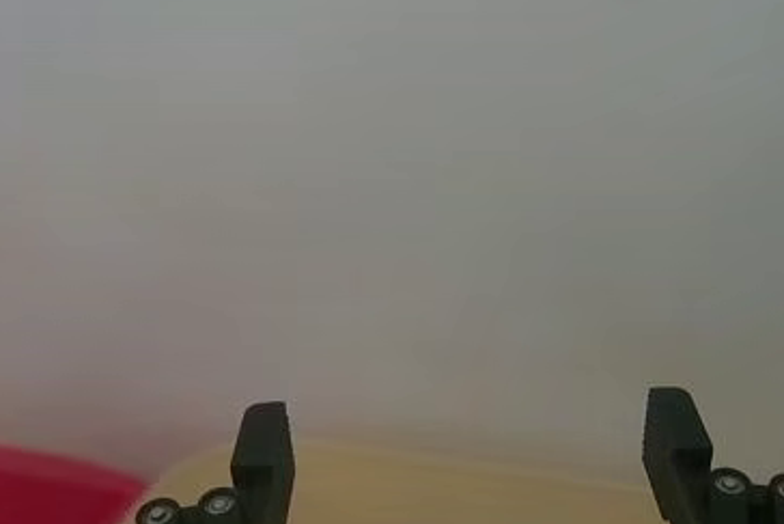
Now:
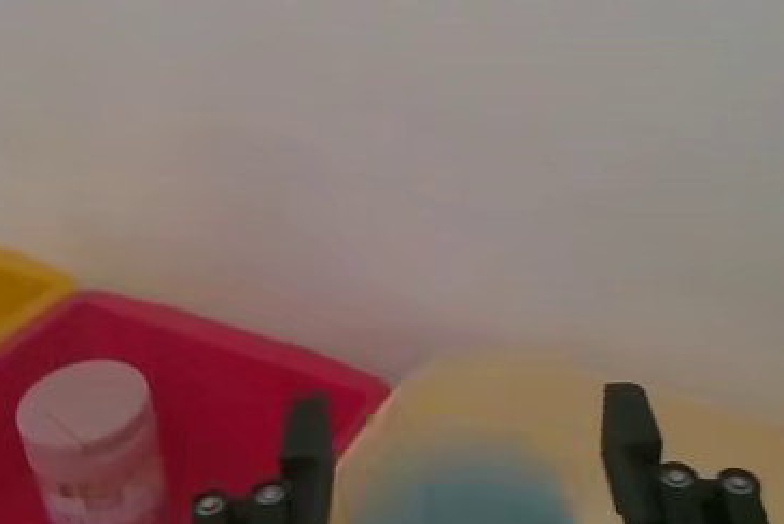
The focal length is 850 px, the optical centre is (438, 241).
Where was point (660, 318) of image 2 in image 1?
[408, 391]
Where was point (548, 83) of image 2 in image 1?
[285, 182]
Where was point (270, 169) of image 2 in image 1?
[19, 279]
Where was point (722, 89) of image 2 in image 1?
[435, 181]
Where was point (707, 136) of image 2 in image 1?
[428, 223]
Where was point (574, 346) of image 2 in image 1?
[334, 426]
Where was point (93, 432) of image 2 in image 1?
out of view
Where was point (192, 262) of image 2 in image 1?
out of view
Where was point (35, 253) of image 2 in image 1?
out of view
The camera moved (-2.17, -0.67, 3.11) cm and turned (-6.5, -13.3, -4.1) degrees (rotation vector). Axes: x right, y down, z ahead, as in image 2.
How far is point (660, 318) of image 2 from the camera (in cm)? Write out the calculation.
Match in image 1: (408, 391)
Lens distortion: small
With the camera's turn undone = (408, 391) rotated by (6.5, 13.3, 4.1) degrees = (599, 299)
Parallax in x = 599 − 660 = -61 px
Pixels from centre = 599 − 438 = 161 px
Depth = (focal length × move right − pixels from centre × move ahead) ÷ parallax = (850 × (-2.17) − 161 × 3.11) ÷ (-61) = (-1844.5 − 500.71) ÷ (-61) = -2345.21 ÷ (-61) = 38.4 cm
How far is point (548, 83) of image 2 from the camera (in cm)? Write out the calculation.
Match in image 1: (285, 182)
Lens distortion: small
With the camera's turn undone = (285, 182) rotated by (6.5, 13.3, 4.1) degrees = (491, 81)
Parallax in x = 491 − 548 = -57 px
Pixels from centre = 491 − 438 = 53 px
Depth = (focal length × move right − pixels from centre × move ahead) ÷ parallax = (850 × (-2.17) − 53 × 3.11) ÷ (-57) = (-1844.5 − 164.83) ÷ (-57) = -2009.33 ÷ (-57) = 35.3 cm
